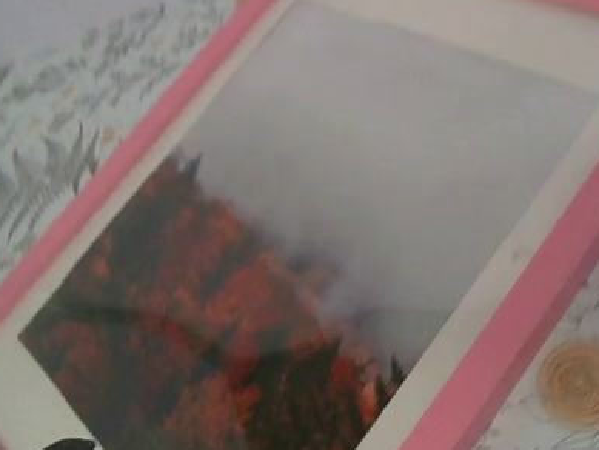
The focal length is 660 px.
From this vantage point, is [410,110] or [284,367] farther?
[410,110]

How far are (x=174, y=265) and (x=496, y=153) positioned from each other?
0.677 feet

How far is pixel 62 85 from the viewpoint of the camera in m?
0.627

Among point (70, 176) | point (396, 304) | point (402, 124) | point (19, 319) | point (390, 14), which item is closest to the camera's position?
point (396, 304)

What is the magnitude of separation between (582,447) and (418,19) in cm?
27.8

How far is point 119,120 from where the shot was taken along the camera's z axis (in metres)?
0.553

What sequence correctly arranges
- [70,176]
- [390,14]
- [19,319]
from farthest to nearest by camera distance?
1. [70,176]
2. [19,319]
3. [390,14]

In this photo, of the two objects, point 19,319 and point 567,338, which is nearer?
point 567,338

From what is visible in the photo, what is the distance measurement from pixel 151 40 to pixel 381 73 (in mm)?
256

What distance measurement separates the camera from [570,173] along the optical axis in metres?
0.308

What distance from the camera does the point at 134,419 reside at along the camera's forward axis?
1.246ft

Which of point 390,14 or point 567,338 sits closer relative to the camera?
point 567,338

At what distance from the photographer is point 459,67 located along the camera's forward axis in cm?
38.0

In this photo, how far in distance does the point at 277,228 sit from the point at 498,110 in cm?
14.2

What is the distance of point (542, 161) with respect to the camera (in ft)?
1.047

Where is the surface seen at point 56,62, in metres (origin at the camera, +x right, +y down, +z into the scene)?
(-0.219, -0.149, 0.655)

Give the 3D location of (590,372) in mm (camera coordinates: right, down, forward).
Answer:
(127, 64, 271)

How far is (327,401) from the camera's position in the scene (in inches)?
12.61

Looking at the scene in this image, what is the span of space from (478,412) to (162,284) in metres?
0.220

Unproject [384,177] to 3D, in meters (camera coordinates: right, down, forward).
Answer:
(0.048, -0.026, 0.368)

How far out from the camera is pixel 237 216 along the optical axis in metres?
0.414

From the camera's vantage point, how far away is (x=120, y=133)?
0.544 m

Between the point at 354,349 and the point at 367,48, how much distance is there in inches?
8.03
